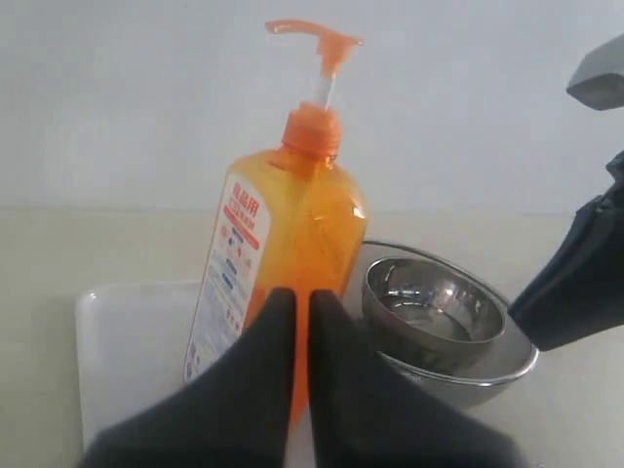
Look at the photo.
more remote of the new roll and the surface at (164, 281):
New roll not found
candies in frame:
N
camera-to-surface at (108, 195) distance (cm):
63.0
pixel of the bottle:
(293, 215)
